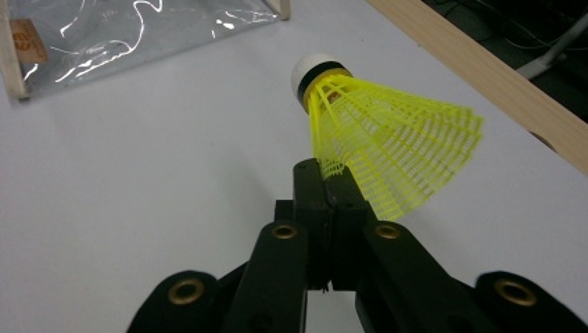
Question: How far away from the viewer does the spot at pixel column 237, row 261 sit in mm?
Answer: 188

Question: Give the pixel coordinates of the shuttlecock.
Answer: column 377, row 136

